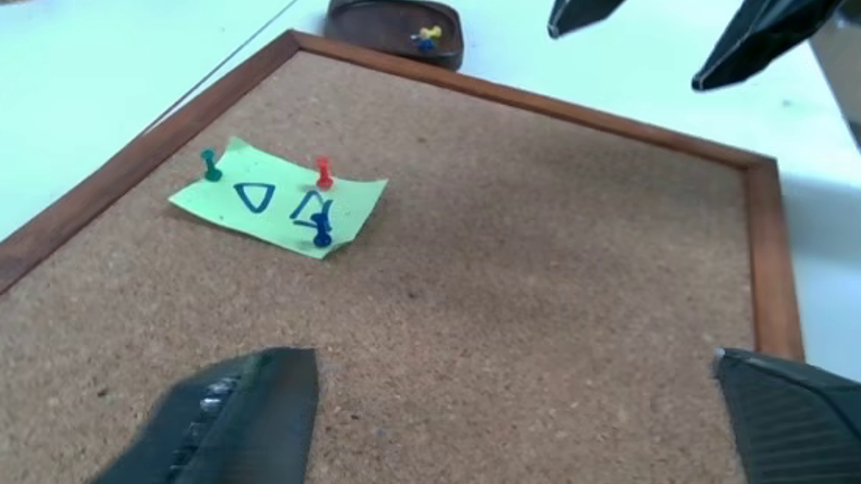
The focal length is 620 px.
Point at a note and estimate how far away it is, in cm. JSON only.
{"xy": [278, 197], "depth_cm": 26.2}
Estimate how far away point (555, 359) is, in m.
0.220
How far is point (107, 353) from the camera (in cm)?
19.7
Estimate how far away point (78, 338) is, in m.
0.200
